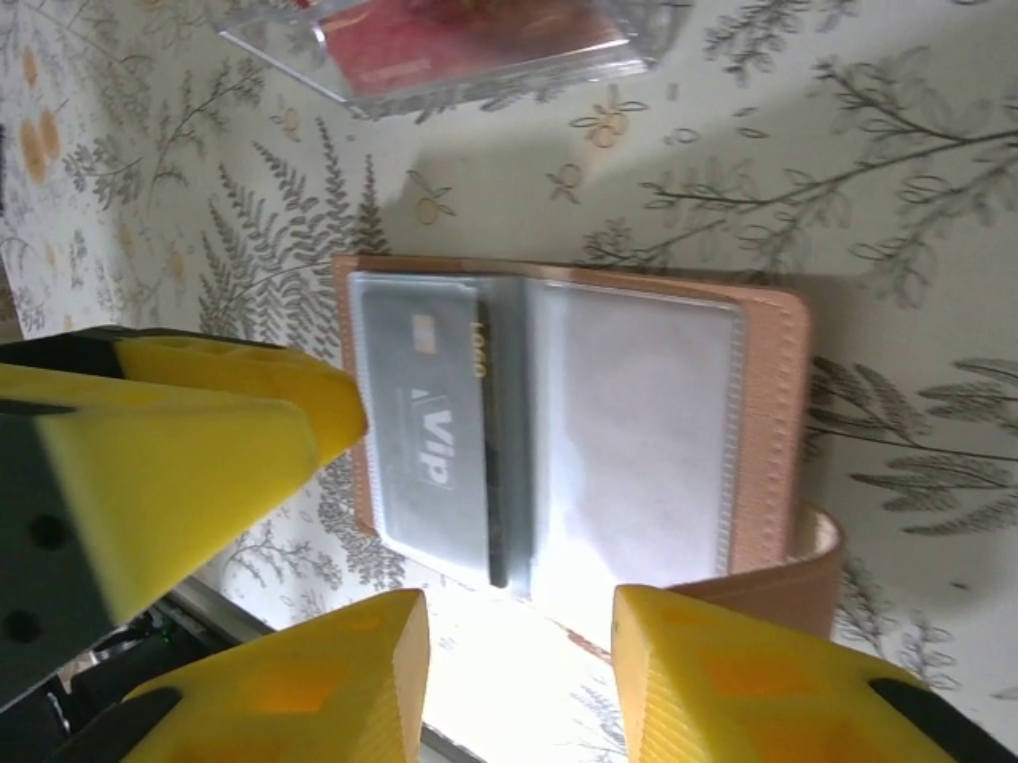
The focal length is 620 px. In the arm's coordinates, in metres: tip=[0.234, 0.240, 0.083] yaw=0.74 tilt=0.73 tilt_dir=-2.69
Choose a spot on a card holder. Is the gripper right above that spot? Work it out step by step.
Card holder: pixel (637, 429)
Where the gripper would land: (694, 488)
Error right in the picture ≈ -0.015 m
Error up in the picture ≈ 0.011 m
Picture right, in the arm's axes = (cos(yaw), sin(yaw)) = (cos(0.74), sin(0.74)) = (0.738, 0.674)
Picture up, in the arm's axes = (-sin(yaw), cos(yaw)) = (-0.674, 0.738)
Move = error right · picture right + error up · picture up = -0.015 · (0.738, 0.674) + 0.011 · (-0.674, 0.738) = (-0.018, -0.002) m
New position = tip + move = (0.234, 0.240) + (-0.018, -0.002) = (0.216, 0.238) m
Distance to move = √((-0.018)² + (-0.002)²) = 0.018 m
Lined up (within 0.02 m)? 0.018 < 0.02, so yes
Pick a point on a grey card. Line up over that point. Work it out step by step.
Grey card: pixel (422, 437)
Where the gripper would land: (694, 488)
Error right in the picture ≈ -0.088 m
Error up in the picture ≈ -0.005 m, after correcting for the viewing angle (in raw pixels, the point is above the landing spot)
Picture right, in the arm's axes = (cos(yaw), sin(yaw)) = (cos(0.74), sin(0.74)) = (0.738, 0.674)
Picture up, in the arm's axes = (-sin(yaw), cos(yaw)) = (-0.674, 0.738)
Move = error right · picture right + error up · picture up = -0.088 · (0.738, 0.674) + (-0.005) · (-0.674, 0.738) = (-0.062, -0.063) m
New position = tip + move = (0.234, 0.240) + (-0.062, -0.063) = (0.172, 0.177) m
Distance to move = √((-0.062)² + (-0.063)²) = 0.088 m
Lined up to begin with (within 0.02 m)? 0.088 ≥ 0.02, so no
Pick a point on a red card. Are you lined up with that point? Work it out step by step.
Red card: pixel (462, 40)
Where the gripper would land: (694, 488)
Error right in the picture ≈ -0.060 m
Error up in the picture ≈ 0.100 m
Picture right, in the arm's axes = (cos(yaw), sin(yaw)) = (cos(0.74), sin(0.74)) = (0.738, 0.674)
Picture up, in the arm's axes = (-sin(yaw), cos(yaw)) = (-0.674, 0.738)
Move = error right · picture right + error up · picture up = -0.060 · (0.738, 0.674) + 0.100 · (-0.674, 0.738) = (-0.112, 0.033) m
New position = tip + move = (0.234, 0.240) + (-0.112, 0.033) = (0.122, 0.273) m
Distance to move = √((-0.112)² + 0.033²) = 0.117 m
Lined up (within 0.02 m)? 0.117 ≥ 0.02, so no
